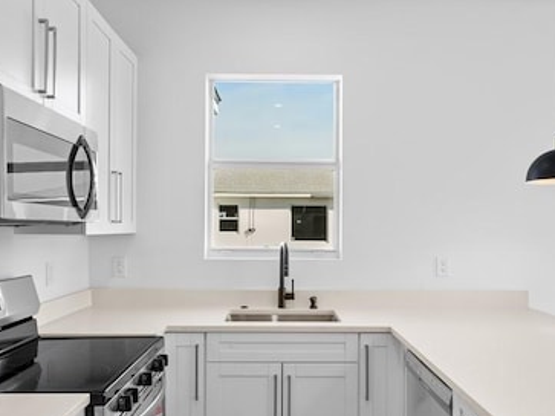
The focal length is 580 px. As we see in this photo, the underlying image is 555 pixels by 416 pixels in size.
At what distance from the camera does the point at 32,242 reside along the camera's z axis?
266cm

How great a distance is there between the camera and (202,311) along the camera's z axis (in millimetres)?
3136

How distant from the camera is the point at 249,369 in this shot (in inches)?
107

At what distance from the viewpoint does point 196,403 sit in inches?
106

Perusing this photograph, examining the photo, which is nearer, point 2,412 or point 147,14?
point 2,412

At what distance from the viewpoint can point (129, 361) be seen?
1974 mm

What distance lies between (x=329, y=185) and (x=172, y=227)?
961 mm

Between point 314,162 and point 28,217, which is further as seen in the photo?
point 314,162

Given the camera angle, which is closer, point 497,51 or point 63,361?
point 63,361

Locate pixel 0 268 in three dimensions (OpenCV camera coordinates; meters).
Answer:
(-1.12, 0.25, 2.36)

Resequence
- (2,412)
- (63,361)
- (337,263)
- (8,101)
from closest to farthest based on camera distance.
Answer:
(2,412), (8,101), (63,361), (337,263)

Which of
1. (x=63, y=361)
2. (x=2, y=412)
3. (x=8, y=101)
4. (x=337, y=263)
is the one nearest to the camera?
(x=2, y=412)

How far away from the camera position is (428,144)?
134 inches

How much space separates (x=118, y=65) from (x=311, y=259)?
1477 mm

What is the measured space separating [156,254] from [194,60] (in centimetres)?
114

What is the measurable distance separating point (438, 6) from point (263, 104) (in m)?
1.15

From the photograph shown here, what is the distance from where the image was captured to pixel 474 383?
166 centimetres

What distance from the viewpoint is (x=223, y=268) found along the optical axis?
3361 millimetres

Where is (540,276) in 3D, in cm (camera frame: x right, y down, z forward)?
(153, 40, 336)

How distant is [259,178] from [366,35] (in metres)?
1.02

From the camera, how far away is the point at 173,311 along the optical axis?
123 inches

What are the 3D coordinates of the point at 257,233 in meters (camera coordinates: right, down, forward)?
(-0.12, 0.15, 3.50)

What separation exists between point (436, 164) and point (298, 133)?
827 millimetres
